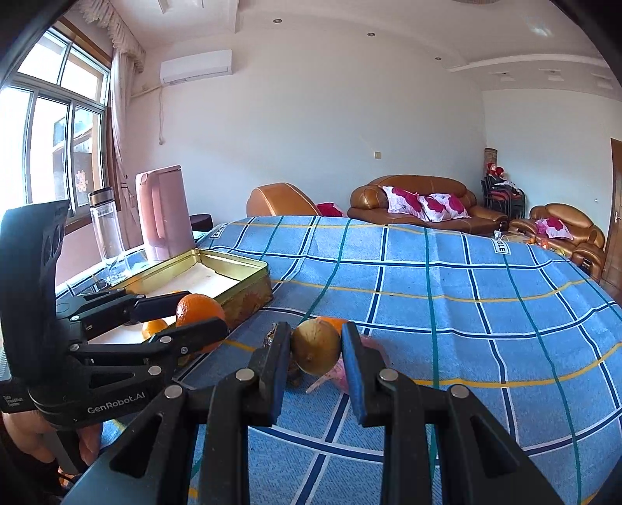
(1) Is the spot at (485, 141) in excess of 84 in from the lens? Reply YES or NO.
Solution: YES
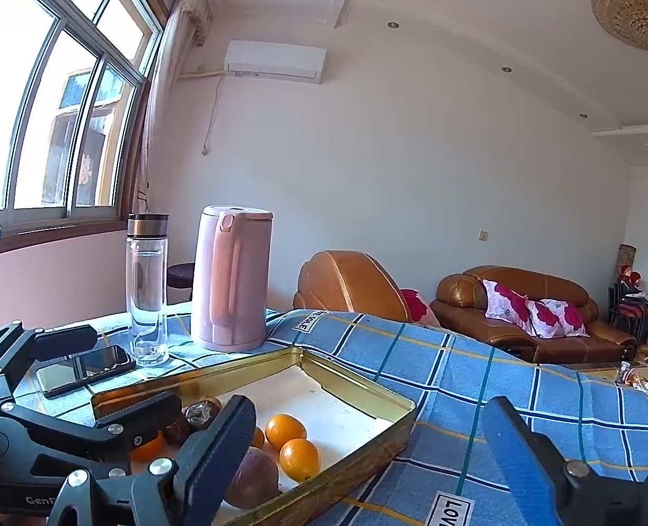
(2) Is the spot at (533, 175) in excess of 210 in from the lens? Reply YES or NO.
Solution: NO
